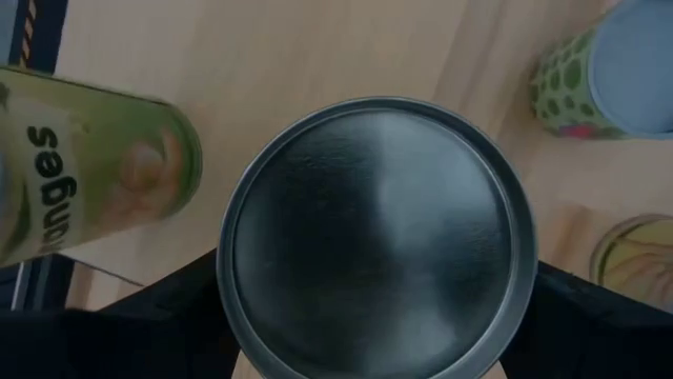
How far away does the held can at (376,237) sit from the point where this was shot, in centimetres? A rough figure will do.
Approx. 7 centimetres.
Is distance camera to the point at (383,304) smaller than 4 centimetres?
No.
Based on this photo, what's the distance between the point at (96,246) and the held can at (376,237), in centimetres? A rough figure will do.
Approx. 19 centimetres.
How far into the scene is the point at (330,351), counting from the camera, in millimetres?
Approx. 64 millimetres.
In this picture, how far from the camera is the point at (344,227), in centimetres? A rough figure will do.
Approx. 7 centimetres.
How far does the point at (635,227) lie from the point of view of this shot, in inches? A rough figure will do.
Approx. 8 inches.
